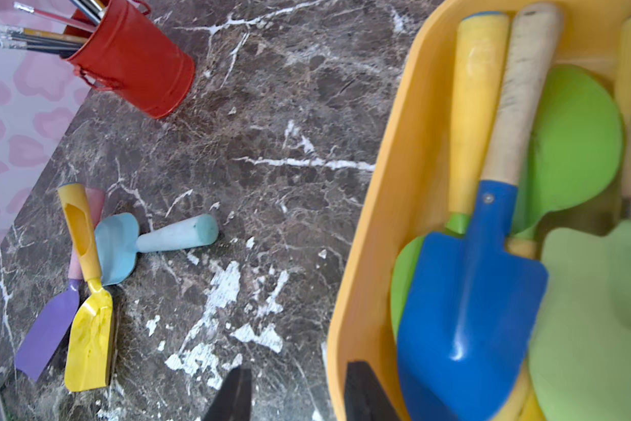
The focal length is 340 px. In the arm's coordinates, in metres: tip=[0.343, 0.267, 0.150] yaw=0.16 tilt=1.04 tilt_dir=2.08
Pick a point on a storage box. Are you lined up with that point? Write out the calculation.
Storage box: at (388, 180)
Spot straight below the gripper: (397, 386)
Gap right in the picture ≈ 0.017 m, ignoring height (the point only appears left of the landing spot because of the viewpoint)
Gap up in the picture ≈ 0.092 m
Picture right, in the arm's axes = (cos(yaw), sin(yaw)) = (cos(0.16), sin(0.16)) = (0.987, 0.159)
Picture up, in the arm's axes = (-sin(yaw), cos(yaw)) = (-0.159, 0.987)
Move = gap right × picture right + gap up × picture up = 0.017 × (0.987, 0.159) + 0.092 × (-0.159, 0.987) = (0.002, 0.094) m
Target = tip + move = (0.343, 0.267) + (0.002, 0.094) = (0.345, 0.361) m
Length of the move = √(0.002² + 0.094²) = 0.094 m
Lined up (within 0.02 m)? 0.094 ≥ 0.02, so no
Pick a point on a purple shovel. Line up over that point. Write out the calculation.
Purple shovel: at (47, 334)
Spot straight below the gripper: (397, 386)
Gap right in the picture ≈ -0.385 m
Gap up in the picture ≈ 0.042 m
Picture right, in the arm's axes = (cos(yaw), sin(yaw)) = (cos(0.16), sin(0.16)) = (0.987, 0.159)
Picture up, in the arm's axes = (-sin(yaw), cos(yaw)) = (-0.159, 0.987)
Move = gap right × picture right + gap up × picture up = -0.385 × (0.987, 0.159) + 0.042 × (-0.159, 0.987) = (-0.387, -0.020) m
Target = tip + move = (0.343, 0.267) + (-0.387, -0.020) = (-0.044, 0.247) m
Length of the move = √((-0.387)² + (-0.020)²) = 0.388 m
Lined up to begin with (within 0.02 m)? 0.388 ≥ 0.02, so no
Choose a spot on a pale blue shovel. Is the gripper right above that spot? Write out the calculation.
Pale blue shovel: at (118, 249)
Spot straight below the gripper: (397, 386)
Gap right in the picture ≈ -0.296 m
Gap up in the picture ≈ 0.122 m
Picture right, in the arm's axes = (cos(yaw), sin(yaw)) = (cos(0.16), sin(0.16)) = (0.987, 0.159)
Picture up, in the arm's axes = (-sin(yaw), cos(yaw)) = (-0.159, 0.987)
Move = gap right × picture right + gap up × picture up = -0.296 × (0.987, 0.159) + 0.122 × (-0.159, 0.987) = (-0.312, 0.073) m
Target = tip + move = (0.343, 0.267) + (-0.312, 0.073) = (0.031, 0.340) m
Length of the move = √((-0.312)² + 0.073²) = 0.320 m
Lined up (within 0.02 m)? 0.320 ≥ 0.02, so no
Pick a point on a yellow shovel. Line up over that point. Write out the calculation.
Yellow shovel: at (89, 339)
Spot straight below the gripper: (397, 386)
Gap right in the picture ≈ -0.330 m
Gap up in the picture ≈ 0.037 m
Picture right, in the arm's axes = (cos(yaw), sin(yaw)) = (cos(0.16), sin(0.16)) = (0.987, 0.159)
Picture up, in the arm's axes = (-sin(yaw), cos(yaw)) = (-0.159, 0.987)
Move = gap right × picture right + gap up × picture up = -0.330 × (0.987, 0.159) + 0.037 × (-0.159, 0.987) = (-0.332, -0.016) m
Target = tip + move = (0.343, 0.267) + (-0.332, -0.016) = (0.011, 0.251) m
Length of the move = √((-0.332)² + (-0.016)²) = 0.332 m
Lined up to begin with (within 0.02 m)? 0.332 ≥ 0.02, so no
